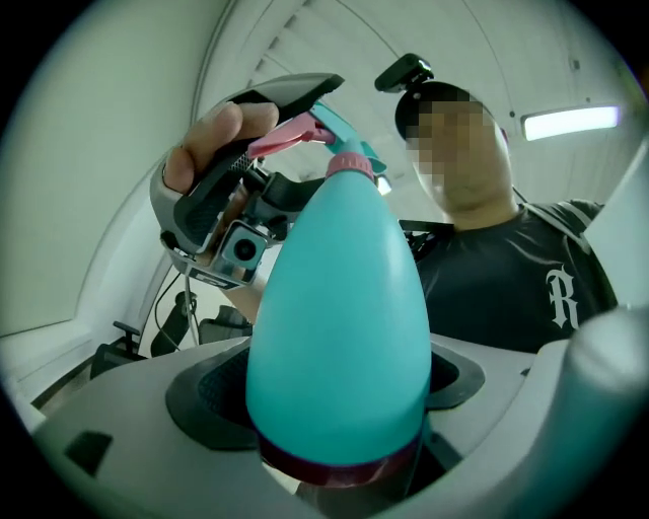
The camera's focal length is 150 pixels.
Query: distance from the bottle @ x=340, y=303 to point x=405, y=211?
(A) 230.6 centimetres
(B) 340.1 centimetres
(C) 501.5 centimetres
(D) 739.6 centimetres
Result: A
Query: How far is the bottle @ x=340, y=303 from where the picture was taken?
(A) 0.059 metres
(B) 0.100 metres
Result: A
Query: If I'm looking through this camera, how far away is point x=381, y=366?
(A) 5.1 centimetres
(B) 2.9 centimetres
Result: A
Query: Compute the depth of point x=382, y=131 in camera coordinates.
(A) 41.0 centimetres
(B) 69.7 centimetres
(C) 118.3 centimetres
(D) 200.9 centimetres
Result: C
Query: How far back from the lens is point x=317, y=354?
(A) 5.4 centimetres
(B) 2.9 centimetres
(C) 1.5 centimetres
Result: A
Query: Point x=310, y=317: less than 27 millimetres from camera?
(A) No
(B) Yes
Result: A
